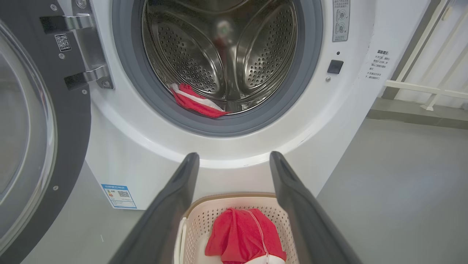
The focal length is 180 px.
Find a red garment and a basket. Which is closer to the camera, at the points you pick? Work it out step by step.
Red garment: at (234, 241), depth: about 39.2 cm
Basket: at (195, 226), depth: about 46.3 cm
Depths: 39.2 < 46.3
Closer: red garment
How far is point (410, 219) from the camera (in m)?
0.618
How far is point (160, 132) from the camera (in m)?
0.379
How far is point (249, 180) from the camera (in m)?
0.451
